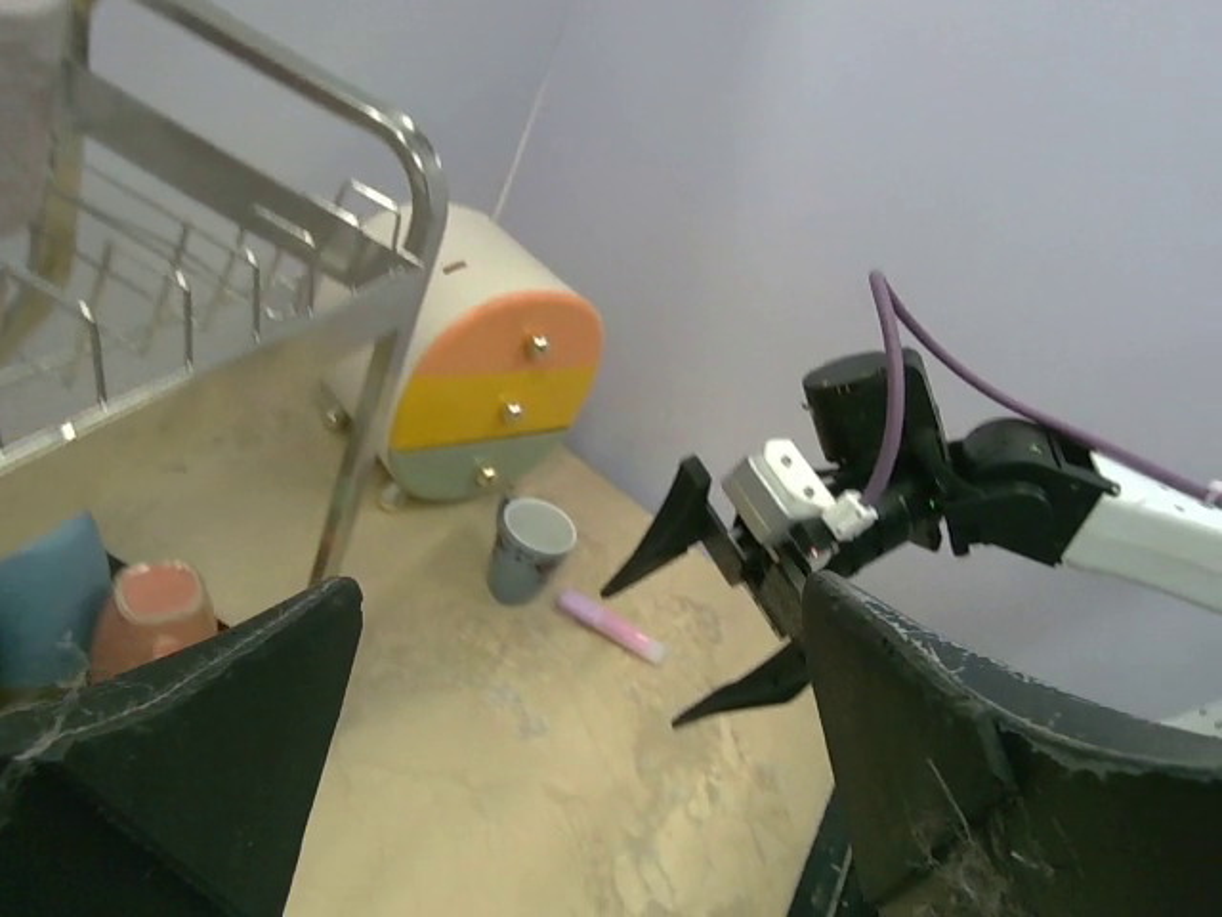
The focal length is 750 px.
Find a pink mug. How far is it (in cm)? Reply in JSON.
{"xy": [159, 612], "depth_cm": 39.8}
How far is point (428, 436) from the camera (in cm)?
66.1
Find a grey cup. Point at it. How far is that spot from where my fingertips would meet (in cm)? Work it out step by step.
Where the fingertips would meet: pixel (579, 590), depth ≈ 14.8 cm
Grey cup: pixel (537, 533), depth ≈ 66.7 cm
Ahead = object depth - fingertip depth = 66.7 - 14.8 = 51.9 cm
Right of the fingertips ≈ -6.6 cm
Down from the fingertips ≈ 3.7 cm
Straight-line distance = sqrt(ahead^2 + right^2 + down^2) = sqrt(51.9^2 + (-6.6)^2 + 3.7^2) = 52.4 cm
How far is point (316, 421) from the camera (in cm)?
77.9
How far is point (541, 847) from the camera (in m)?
0.538
